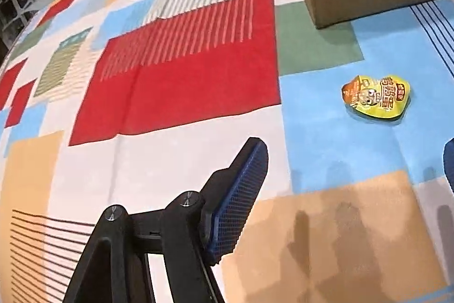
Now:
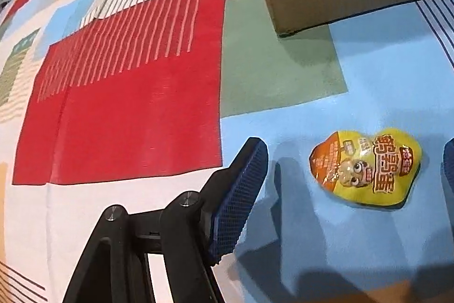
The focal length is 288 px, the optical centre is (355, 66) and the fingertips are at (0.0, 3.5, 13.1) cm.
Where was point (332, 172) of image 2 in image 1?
[355, 97]
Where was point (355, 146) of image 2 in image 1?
[369, 82]
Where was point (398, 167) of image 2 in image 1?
[395, 94]
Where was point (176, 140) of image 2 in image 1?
[243, 92]
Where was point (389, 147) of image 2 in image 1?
[390, 82]
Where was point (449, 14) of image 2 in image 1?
[433, 14]
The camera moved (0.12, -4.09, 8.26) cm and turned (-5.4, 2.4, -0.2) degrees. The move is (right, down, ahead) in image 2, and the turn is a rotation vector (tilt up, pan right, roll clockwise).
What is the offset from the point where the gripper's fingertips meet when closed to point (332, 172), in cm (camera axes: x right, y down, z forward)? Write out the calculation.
In image 1: (355, 97)
Lens distortion: small
Without the rotation = (355, 97) rotated by (5.4, -2.4, 0.2) degrees = (343, 70)
Disparity in y = 70 - 172 = -102 px
Pixels from centre = 70 - 66 = 4 px
Depth = (focal length * move down - pixels from centre * move ahead) / disparity = (288 * (-4.09) - 4 * 8.26) / (-102) = (-1177.92 - 33.04) / (-102) = -1210.96 / (-102) = 11.9 cm
Right of the camera ≈ -1.0 cm
Down from the camera ≈ 4.6 cm
Offset = (right, down, depth) - fingertips = (-1.0, 4.6, 11.9) - (0.0, 3.5, 13.1) = (-1.0, 1.1, -1.2) cm
If I closed now, would that point be between the fingertips? yes
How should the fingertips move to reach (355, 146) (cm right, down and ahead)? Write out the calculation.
In image 1: (369, 82)
Lens distortion: small
Without the rotation = (369, 82) rotated by (5.4, -2.4, 0.2) degrees = (357, 55)
Disparity in y = 55 - 146 = -91 px
Pixels from centre = 55 - 66 = -11 px
Depth = (focal length * move down - pixels from centre * move ahead) / disparity = (288 * (-4.09) - (-11) * 8.26) / (-91) = (-1177.92 - (-90.86)) / (-91) = -1087.06 / (-91) = 11.9 cm
Right of the camera = (x - centre x) * depth / focal length = (355 - 355) * 11.9 / 288 = 0.0 cm
Down from the camera = (y - centre y) * depth / focal length = (146 - 66) * 11.9 / 288 = 3.3 cm
Offset = (right, down, depth) - fingertips = (0.0, 3.3, 11.9) - (0.0, 3.5, 13.1) = (0.0, -0.2, -1.2) cm
If I closed now, would that point be between the fingertips? yes
